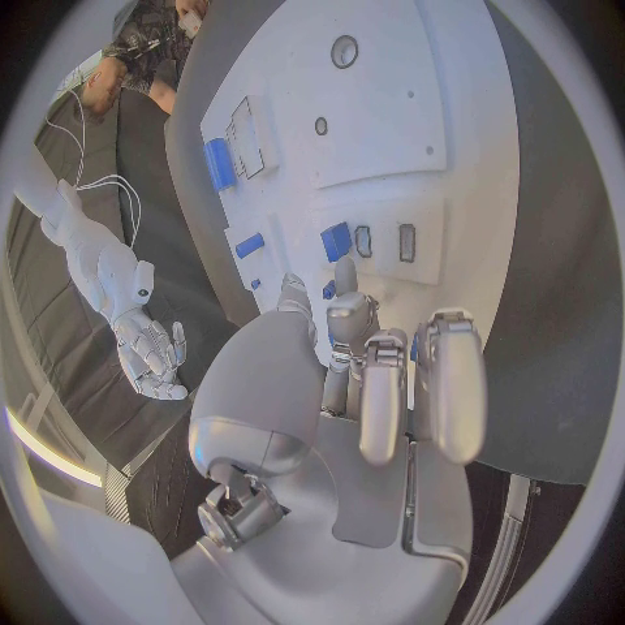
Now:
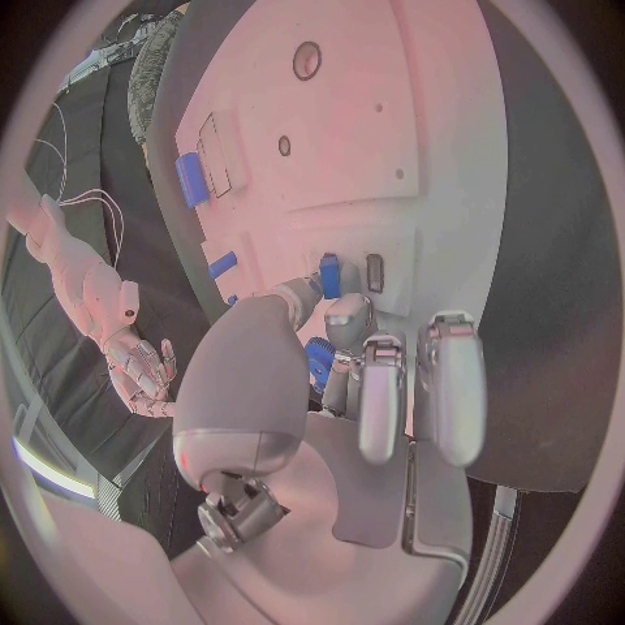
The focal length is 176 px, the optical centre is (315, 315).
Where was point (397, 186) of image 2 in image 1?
[428, 161]
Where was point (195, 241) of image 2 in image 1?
[217, 229]
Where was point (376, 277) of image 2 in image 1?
[408, 247]
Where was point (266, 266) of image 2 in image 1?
[294, 246]
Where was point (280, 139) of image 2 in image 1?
[317, 120]
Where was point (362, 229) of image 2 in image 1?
[395, 201]
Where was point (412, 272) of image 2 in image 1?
[441, 241]
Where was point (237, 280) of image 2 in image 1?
[262, 262]
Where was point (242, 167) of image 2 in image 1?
[275, 148]
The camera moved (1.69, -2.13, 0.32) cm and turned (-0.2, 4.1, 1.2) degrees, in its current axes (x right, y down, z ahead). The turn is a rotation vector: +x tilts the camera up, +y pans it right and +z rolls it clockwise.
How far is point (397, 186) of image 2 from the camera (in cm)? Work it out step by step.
Match in image 1: (428, 161)
Lens distortion: too large to triangulate
Estimated depth ≈ 8.2 cm
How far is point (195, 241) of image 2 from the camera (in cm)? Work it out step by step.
Match in image 1: (217, 229)
Lens distortion: too large to triangulate
Estimated depth ≈ 34.3 cm
